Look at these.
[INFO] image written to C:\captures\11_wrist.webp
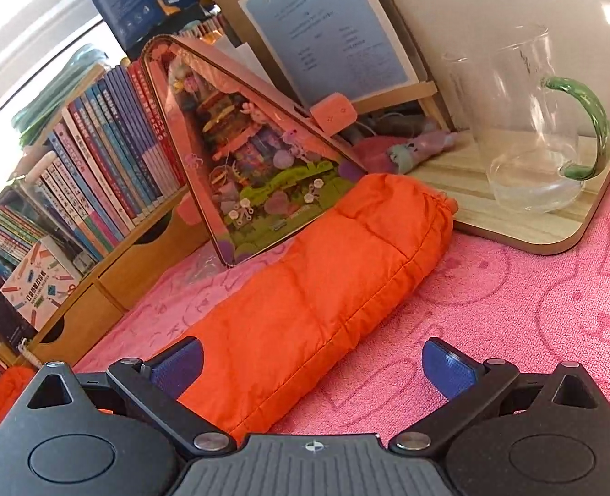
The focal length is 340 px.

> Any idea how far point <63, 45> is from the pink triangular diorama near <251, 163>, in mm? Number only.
558
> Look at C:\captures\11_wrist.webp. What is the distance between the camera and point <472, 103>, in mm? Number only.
166
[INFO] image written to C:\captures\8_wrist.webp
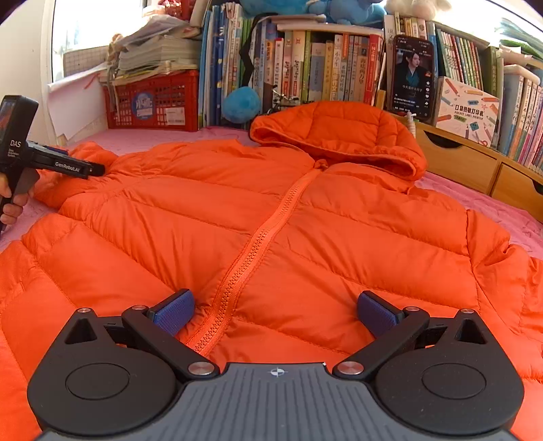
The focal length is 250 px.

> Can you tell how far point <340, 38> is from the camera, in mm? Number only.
347
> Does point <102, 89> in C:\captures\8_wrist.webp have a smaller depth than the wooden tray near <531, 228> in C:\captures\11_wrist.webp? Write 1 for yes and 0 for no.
0
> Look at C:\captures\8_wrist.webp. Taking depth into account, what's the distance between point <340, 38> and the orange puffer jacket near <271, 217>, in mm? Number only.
393
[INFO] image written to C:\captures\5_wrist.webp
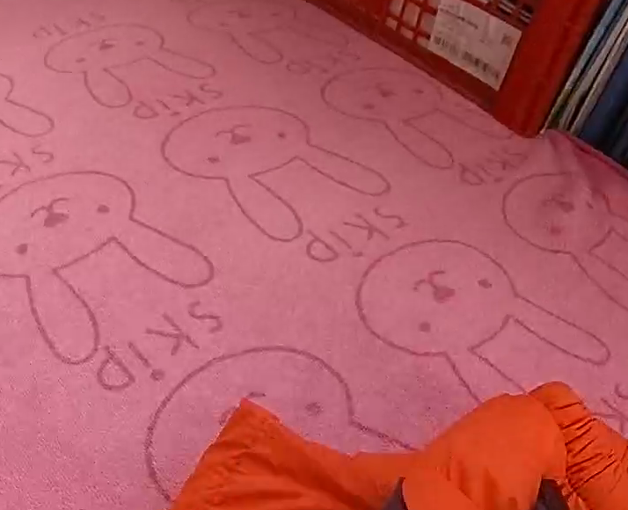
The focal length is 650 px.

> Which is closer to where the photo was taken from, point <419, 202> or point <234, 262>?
point <234, 262>
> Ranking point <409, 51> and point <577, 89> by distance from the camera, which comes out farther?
point <409, 51>
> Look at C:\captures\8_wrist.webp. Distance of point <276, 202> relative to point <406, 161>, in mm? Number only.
172
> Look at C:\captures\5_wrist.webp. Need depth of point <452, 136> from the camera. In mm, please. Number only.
358
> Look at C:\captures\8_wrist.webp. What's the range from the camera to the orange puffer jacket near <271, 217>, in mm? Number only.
190
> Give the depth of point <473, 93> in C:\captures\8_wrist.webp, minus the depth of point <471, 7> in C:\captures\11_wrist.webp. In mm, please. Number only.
73
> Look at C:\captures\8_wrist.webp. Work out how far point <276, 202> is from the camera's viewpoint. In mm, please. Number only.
207
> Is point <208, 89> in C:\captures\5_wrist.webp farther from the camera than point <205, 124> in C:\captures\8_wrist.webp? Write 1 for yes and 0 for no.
0
